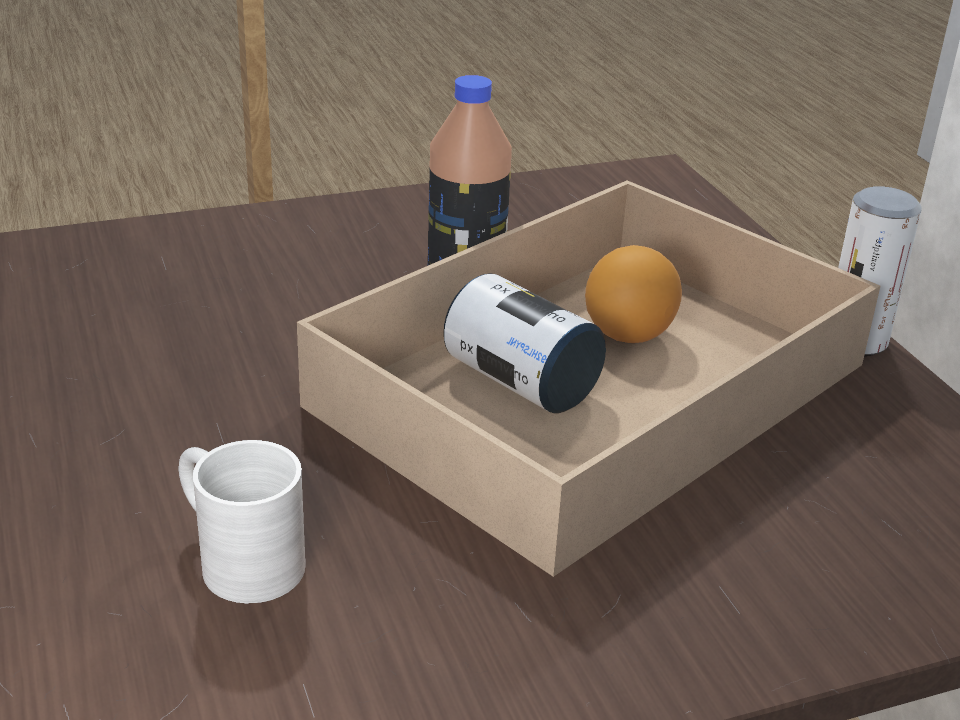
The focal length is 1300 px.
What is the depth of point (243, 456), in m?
0.822
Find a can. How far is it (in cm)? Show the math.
Pixel: (881, 251)
Endpoints: (839, 262), (904, 278)
Size in the image = sqrt((904 - 839)^2 + (278 - 262)^2) = 67 px
Physical size ≈ 5.2 cm
Depth = focal length * physical size / size in the image = 1300 * 5.2 / 67 = 100.9 cm
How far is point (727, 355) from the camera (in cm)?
107.0
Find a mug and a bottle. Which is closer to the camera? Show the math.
Mug: at (247, 533), depth ≈ 77.7 cm
Bottle: at (468, 174), depth ≈ 107.0 cm
Compare the depths: 77.7 < 107.0
Answer: mug
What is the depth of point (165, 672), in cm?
75.6
